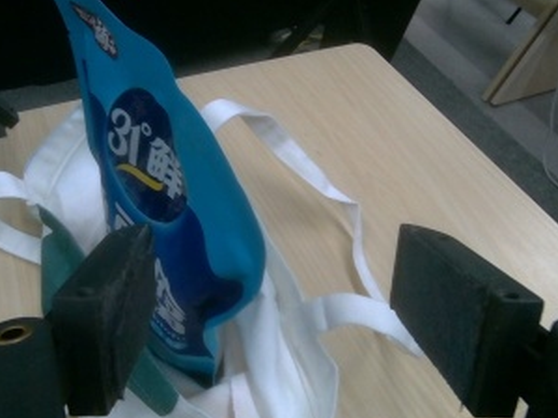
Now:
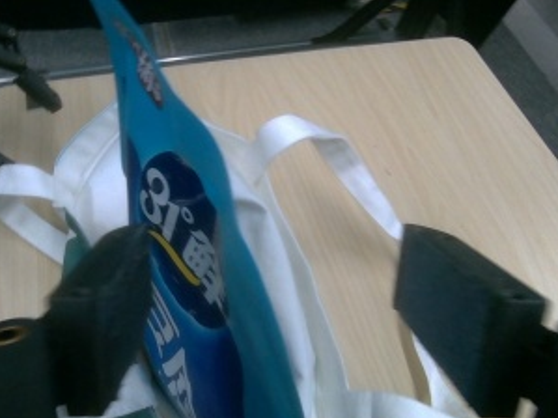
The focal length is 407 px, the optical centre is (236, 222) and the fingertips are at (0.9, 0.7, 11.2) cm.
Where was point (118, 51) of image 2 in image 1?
[78, 33]
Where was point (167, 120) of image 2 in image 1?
[123, 64]
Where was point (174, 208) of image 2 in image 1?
[135, 129]
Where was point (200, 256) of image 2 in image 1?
[160, 160]
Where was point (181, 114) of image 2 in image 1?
[136, 52]
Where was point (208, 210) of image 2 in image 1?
[161, 114]
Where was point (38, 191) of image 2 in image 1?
[12, 192]
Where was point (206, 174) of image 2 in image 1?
[155, 91]
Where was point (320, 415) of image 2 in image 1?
[285, 333]
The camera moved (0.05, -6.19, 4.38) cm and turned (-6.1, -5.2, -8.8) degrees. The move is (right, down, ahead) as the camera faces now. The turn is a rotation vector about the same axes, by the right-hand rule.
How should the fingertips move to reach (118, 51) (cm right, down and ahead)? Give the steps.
In image 1: (78, 33)
Lens distortion: small
Without the rotation = (78, 33) rotated by (6.1, 5.2, 8.8) degrees = (146, -37)
Parallax in y = -37 - 51 = -88 px
Pixels from centre = -37 - 222 = -259 px
Depth = (focal length * move down - pixels from centre * move ahead) / parallax = (407 * (-6.19) - (-259) * 4.38) / (-88) = (-2519.33 - (-1134.42)) / (-88) = -1384.91 / (-88) = 15.7 cm
Right of the camera = (x - centre x) * depth / focal length = (118 - 236) * 15.7 / 407 = -4.6 cm
Down from the camera = (y - centre y) * depth / focal length = (51 - 222) * 15.7 / 407 = -6.6 cm
From the fingertips = (right, down, depth) - fingertips = (-4.6, -6.6, 15.7) - (0.9, 0.7, 11.2) = (-5.5, -7.3, 4.5) cm
Is that point where the fingertips would close? no
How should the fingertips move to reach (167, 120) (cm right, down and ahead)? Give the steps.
In image 1: (123, 64)
Lens distortion: small
Without the rotation = (123, 64) rotated by (6.1, 5.2, 8.8) degrees = (187, 2)
Parallax in y = 2 - 120 = -118 px
Pixels from centre = 2 - 222 = -220 px
Depth = (focal length * move down - pixels from centre * move ahead) / parallax = (407 * (-6.19) - (-220) * 4.38) / (-118) = (-2519.33 - (-963.6)) / (-118) = -1555.73 / (-118) = 13.2 cm
Right of the camera = (x - centre x) * depth / focal length = (167 - 236) * 13.2 / 407 = -2.2 cm
Down from the camera = (y - centre y) * depth / focal length = (120 - 222) * 13.2 / 407 = -3.3 cm
From the fingertips = (right, down, depth) - fingertips = (-2.2, -3.3, 13.2) - (0.9, 0.7, 11.2) = (-3.1, -4.0, 2.0) cm
Is that point where the fingertips would close? no
